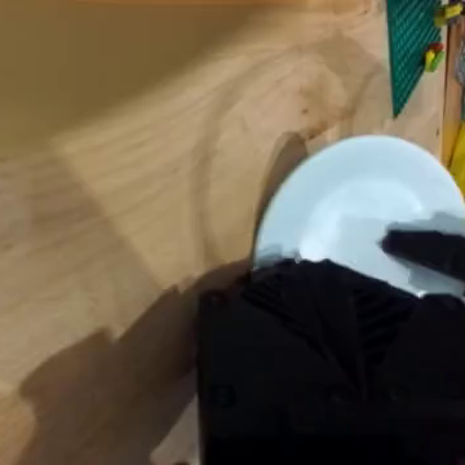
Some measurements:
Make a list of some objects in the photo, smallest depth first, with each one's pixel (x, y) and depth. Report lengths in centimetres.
- green cutting mat: [411, 27]; 36.2 cm
- yellow object: [433, 60]; 39.5 cm

